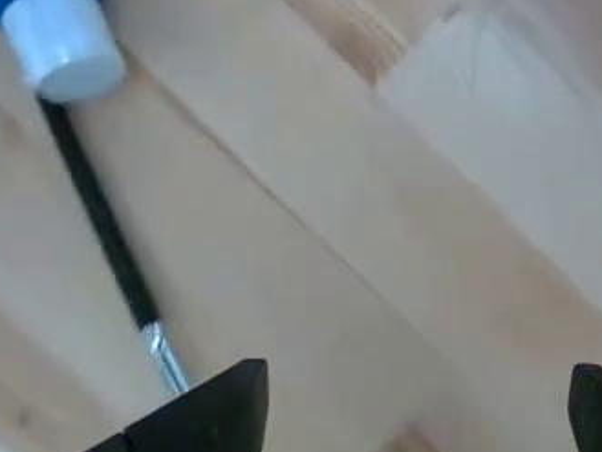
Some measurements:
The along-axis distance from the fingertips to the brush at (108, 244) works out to 3.3 inches.
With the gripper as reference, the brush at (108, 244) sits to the left.
